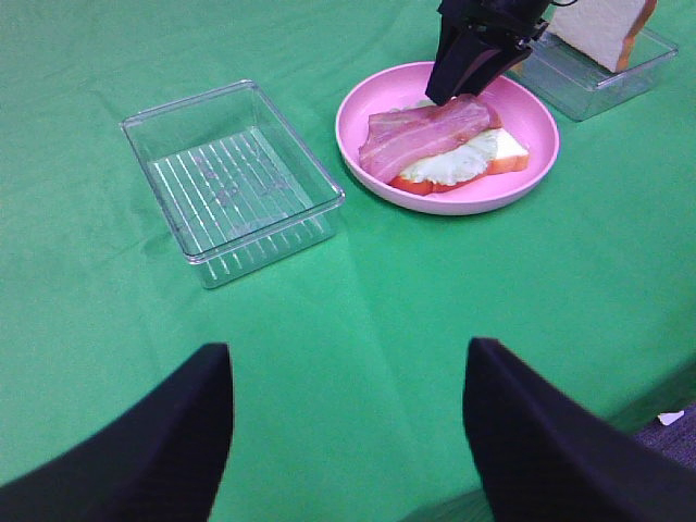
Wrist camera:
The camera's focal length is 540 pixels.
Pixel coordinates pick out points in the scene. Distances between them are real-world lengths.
<question>Can you estimate how far the point at column 98, row 463 is from the point at column 443, row 28?</question>
<answer>About 46.1 centimeters.</answer>
<question>Can you estimate how far the point at column 127, row 184 is from the point at column 150, row 236?</question>
<answer>About 7.4 centimeters.</answer>
<question>Can you estimate how far the point at column 472, row 375 is from the point at column 65, row 51?</question>
<answer>About 70.0 centimeters.</answer>
